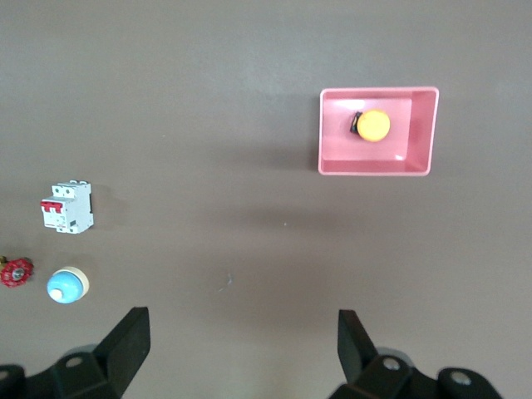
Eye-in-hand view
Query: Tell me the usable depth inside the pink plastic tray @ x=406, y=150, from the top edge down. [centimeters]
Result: 6.6 cm
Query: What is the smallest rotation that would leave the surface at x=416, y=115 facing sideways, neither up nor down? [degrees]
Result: 7°
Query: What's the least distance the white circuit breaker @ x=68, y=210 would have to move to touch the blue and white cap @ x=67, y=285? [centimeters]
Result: 9.1 cm
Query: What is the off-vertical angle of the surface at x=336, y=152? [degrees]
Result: 89°
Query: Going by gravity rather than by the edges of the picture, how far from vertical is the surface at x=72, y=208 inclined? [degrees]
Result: 3°
